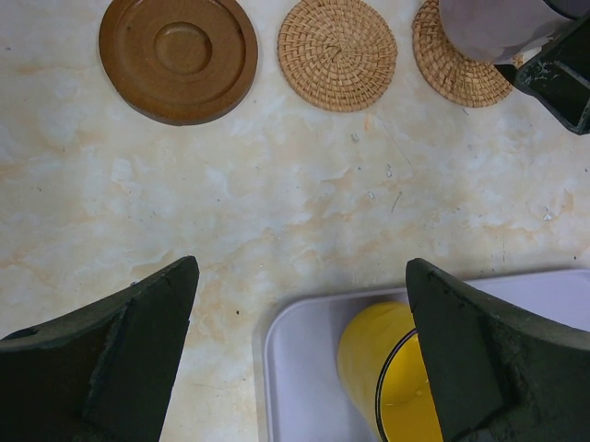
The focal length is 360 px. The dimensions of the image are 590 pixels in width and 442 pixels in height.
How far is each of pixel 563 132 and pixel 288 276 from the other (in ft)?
0.94

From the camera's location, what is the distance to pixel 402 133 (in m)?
0.29

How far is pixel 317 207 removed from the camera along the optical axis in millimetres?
275

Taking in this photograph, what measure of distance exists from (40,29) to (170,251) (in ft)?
0.58

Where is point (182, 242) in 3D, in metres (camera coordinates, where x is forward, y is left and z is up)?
(0.254, 0.083, -0.015)

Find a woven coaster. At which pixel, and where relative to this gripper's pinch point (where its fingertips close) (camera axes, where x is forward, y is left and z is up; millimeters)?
(456, 81), offset (154, -132, 138)

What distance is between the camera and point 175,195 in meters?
0.26

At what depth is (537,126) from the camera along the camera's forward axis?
321 millimetres

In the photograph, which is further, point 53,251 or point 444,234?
point 444,234

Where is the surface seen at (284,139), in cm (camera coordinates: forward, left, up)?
(27.4, 1.2, 6.3)

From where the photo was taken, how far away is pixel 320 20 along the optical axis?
0.927 feet

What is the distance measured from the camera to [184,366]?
24.7cm

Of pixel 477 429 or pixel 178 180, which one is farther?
pixel 178 180

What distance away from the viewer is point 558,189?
0.32 m

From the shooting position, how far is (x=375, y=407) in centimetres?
18.3

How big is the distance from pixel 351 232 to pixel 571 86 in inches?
6.39

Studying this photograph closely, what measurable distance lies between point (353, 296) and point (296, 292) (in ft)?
0.14

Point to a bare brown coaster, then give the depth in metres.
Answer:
[178, 57], 0.258 metres

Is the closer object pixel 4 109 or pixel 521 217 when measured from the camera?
pixel 4 109
